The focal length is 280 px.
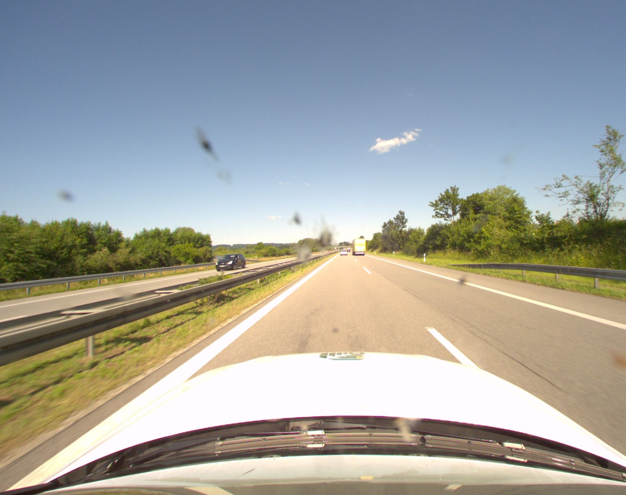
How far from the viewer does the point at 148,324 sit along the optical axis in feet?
20.4

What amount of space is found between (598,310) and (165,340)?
927 centimetres

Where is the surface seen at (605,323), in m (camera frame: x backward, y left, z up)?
(-4.89, -5.74, -1.47)

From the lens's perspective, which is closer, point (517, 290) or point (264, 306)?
point (264, 306)

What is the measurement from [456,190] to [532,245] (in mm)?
16487

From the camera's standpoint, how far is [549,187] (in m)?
14.9

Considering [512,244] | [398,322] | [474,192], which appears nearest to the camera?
[398,322]

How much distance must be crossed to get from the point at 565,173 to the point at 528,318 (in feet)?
45.6

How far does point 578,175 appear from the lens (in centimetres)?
1363

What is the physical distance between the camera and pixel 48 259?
89.9 feet

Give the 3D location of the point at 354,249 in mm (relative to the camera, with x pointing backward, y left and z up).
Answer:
(-63840, -9980, -408)

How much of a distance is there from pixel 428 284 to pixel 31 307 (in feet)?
49.0

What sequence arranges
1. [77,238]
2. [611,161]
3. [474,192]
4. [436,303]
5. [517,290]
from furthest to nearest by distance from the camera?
[474,192] → [77,238] → [611,161] → [517,290] → [436,303]

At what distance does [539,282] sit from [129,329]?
13.6 metres

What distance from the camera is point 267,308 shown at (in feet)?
24.3

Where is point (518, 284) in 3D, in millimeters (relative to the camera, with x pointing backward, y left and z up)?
(-10466, -8347, -1493)

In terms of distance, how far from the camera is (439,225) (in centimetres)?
3734

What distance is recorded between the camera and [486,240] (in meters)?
23.3

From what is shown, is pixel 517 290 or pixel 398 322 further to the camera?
pixel 517 290

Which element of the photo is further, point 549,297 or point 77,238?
point 77,238

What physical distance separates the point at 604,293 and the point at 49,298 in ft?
71.6

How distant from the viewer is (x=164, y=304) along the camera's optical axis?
18.1 feet

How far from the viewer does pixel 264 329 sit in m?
5.48
